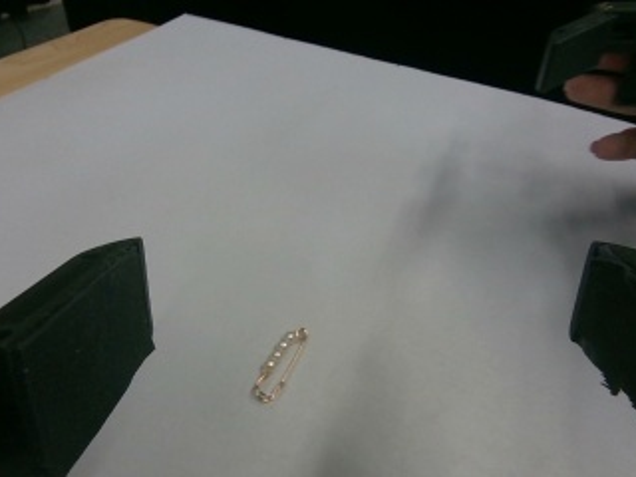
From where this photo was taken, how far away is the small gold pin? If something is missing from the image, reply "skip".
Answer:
roughly 18.7 cm
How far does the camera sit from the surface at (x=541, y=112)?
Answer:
roughly 39.2 cm
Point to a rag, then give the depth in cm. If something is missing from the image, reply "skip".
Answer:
skip
